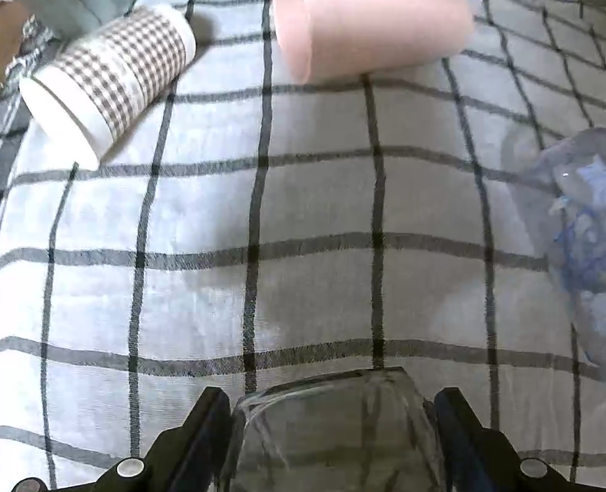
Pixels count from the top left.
depth at the spot at pixel (323,311) = 0.177 metres
depth to the spot at pixel (136,306) = 0.179 metres
the brown-checked paper cup range from camera = 0.167 metres
the checked cloth located at (274,223) camera depth = 0.190 metres
distance camera to the pink cup located at (367,21) = 0.170 metres
